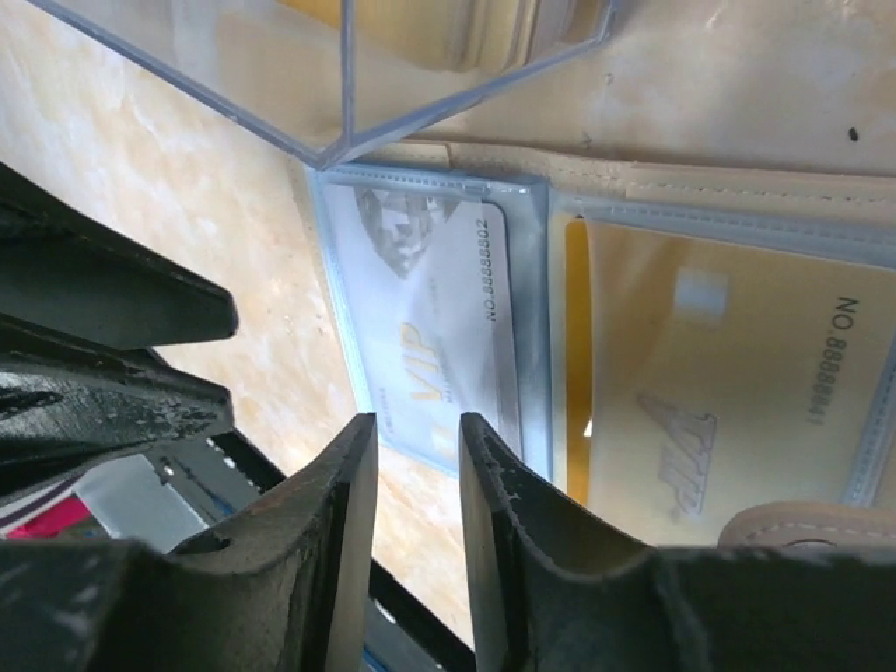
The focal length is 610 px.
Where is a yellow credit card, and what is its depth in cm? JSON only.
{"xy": [741, 332], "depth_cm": 11.2}
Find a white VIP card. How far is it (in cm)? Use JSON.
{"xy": [419, 251], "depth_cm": 15.3}
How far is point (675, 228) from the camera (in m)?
0.111
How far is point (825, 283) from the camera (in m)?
0.099
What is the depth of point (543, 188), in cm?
12.5
